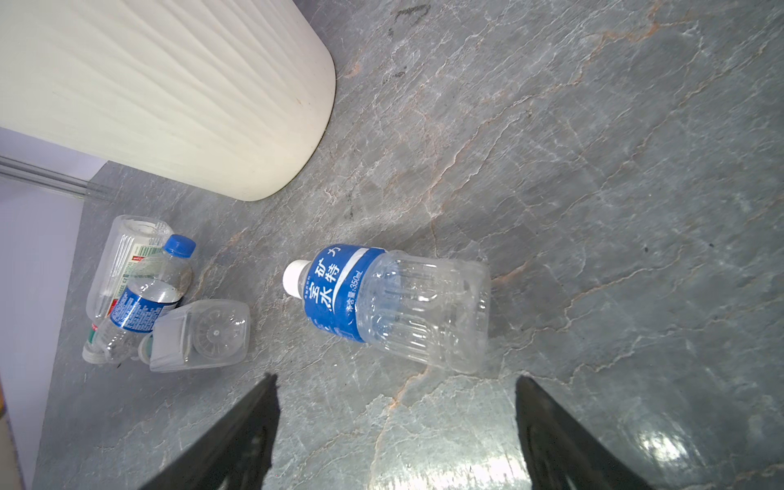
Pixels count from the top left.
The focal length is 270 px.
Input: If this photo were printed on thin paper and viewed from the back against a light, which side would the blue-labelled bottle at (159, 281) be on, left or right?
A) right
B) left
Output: A) right
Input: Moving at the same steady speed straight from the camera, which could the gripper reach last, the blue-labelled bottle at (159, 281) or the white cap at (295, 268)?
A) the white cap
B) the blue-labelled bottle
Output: B) the blue-labelled bottle
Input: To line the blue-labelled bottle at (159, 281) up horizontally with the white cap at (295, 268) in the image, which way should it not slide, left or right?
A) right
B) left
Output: B) left
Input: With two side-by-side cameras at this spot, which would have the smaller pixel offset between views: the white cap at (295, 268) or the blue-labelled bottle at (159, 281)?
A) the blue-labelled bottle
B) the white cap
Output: A) the blue-labelled bottle
